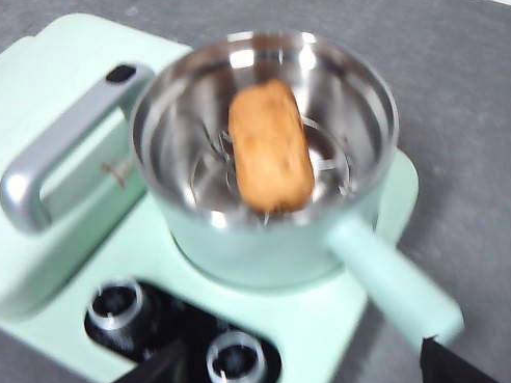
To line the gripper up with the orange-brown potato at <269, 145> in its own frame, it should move 1 inch to the left and 1 inch up.
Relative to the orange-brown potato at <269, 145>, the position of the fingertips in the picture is lower.
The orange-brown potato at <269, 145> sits 7 inches from the gripper's fingertips.
